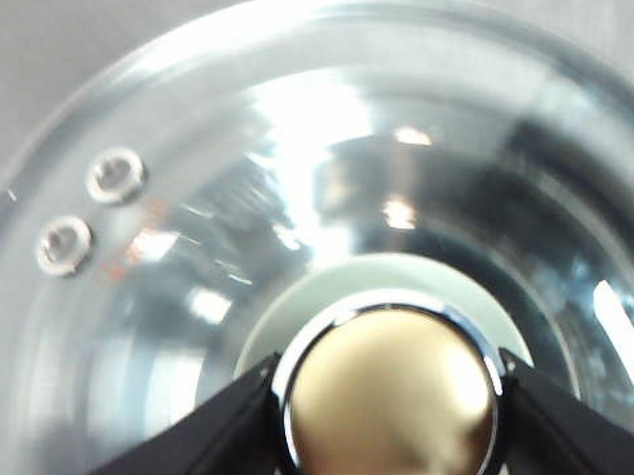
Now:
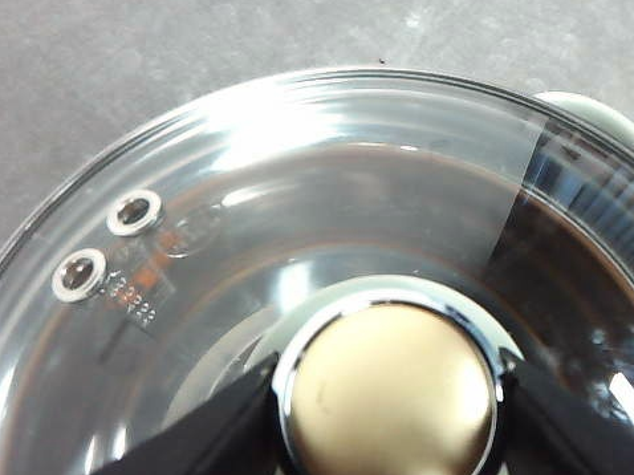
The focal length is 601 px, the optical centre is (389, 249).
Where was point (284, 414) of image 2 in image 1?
moved
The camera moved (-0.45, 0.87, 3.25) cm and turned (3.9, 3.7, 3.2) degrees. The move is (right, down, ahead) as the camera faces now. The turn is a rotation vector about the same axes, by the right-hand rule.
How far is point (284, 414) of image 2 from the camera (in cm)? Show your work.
In image 1: it moved, so can't triangulate
Depth by eye ≈ 10.9 cm
